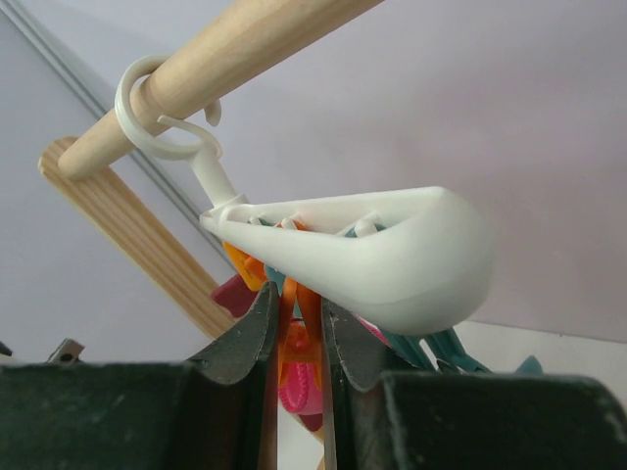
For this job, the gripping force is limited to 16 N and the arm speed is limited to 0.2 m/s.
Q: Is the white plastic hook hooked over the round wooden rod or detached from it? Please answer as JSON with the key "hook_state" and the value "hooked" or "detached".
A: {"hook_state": "hooked"}
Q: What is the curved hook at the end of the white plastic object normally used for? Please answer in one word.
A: Hanging
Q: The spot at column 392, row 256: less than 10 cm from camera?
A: Yes
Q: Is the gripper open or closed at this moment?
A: Closed around an orange item
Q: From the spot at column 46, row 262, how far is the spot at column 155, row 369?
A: 90.5 cm
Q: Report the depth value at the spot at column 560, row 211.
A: 40.5 cm
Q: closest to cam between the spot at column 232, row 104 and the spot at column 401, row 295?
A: The spot at column 401, row 295
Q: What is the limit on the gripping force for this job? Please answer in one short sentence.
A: The gripping force is limited to 16 N.
